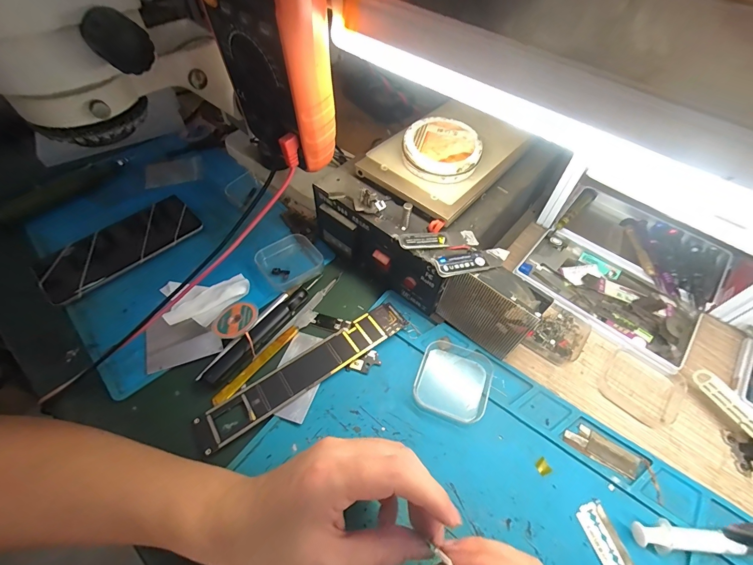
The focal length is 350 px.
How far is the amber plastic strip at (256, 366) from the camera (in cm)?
32.6
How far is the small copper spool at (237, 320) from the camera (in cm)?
34.2
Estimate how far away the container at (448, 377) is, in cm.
32.0
